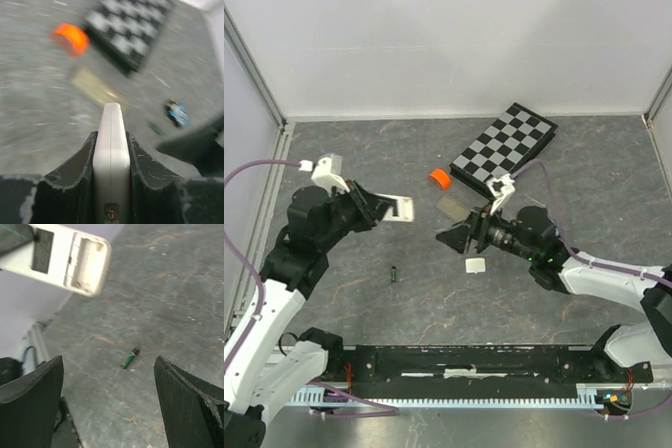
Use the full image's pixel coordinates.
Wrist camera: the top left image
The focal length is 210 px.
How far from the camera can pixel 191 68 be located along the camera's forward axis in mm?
677

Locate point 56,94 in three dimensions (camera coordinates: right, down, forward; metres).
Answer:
(-0.102, -0.032, 0.391)

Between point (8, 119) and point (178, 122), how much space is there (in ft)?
1.308

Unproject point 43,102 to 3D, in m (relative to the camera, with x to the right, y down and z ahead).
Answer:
(-0.121, -0.016, 0.374)

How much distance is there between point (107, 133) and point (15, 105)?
0.275 meters

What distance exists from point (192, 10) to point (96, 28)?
0.530 metres

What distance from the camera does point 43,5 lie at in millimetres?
421

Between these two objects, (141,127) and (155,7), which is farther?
(155,7)

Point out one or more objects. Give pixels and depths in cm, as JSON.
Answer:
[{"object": "white remote", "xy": [111, 164], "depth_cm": 9.0}]

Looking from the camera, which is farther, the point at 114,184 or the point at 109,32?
the point at 109,32

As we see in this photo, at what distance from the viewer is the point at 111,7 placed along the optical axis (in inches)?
18.77

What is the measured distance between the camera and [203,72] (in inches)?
28.03

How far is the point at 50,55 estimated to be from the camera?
40.4 centimetres

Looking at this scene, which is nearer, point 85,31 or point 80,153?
point 80,153

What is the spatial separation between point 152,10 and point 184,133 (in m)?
0.349

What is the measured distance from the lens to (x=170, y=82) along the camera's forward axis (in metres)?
0.596

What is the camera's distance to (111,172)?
8.9cm

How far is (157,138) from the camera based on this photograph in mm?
511
